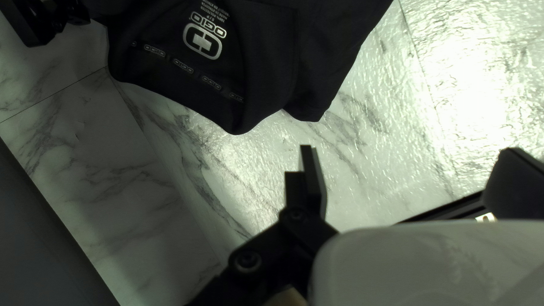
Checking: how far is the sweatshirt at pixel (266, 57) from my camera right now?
roughly 10.9 inches

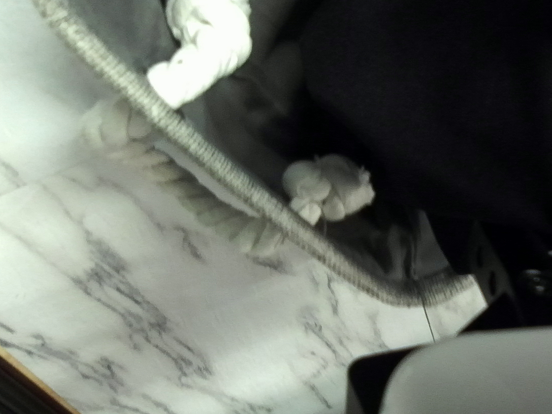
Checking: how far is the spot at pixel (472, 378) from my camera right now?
roughly 2.8 inches

